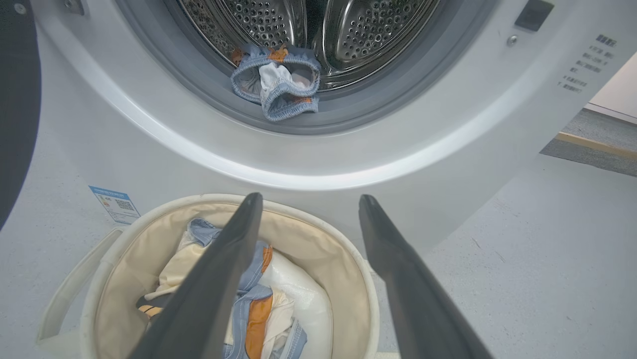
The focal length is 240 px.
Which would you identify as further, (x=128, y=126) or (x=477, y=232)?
(x=477, y=232)

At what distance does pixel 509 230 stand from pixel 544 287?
0.561 feet

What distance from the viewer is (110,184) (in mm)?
379

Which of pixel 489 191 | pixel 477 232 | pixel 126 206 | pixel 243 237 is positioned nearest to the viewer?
pixel 243 237

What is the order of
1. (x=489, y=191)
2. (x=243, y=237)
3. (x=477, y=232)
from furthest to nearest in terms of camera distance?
(x=477, y=232) → (x=489, y=191) → (x=243, y=237)

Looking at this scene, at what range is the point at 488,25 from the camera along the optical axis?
0.204 m

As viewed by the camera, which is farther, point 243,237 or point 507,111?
point 507,111

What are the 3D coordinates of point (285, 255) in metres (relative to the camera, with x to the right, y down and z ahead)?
(-0.051, 0.135, 0.412)

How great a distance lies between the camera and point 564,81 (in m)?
0.211

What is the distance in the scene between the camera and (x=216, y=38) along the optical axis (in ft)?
1.043

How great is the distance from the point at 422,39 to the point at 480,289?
588mm

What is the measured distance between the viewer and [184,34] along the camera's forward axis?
10.84 inches

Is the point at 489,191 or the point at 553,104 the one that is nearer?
the point at 553,104

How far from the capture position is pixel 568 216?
803 mm

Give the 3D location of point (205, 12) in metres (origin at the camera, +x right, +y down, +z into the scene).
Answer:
(-0.140, -0.208, 0.305)

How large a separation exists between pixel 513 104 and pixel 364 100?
0.148 metres

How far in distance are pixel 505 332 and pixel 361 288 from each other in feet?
1.442

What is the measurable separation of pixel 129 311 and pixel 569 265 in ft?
3.326

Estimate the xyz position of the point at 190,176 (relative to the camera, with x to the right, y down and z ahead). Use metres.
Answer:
(-0.179, 0.002, 0.348)

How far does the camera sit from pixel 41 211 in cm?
49.9

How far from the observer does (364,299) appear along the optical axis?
0.293 meters

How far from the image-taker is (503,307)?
534 mm

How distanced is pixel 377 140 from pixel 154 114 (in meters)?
0.276
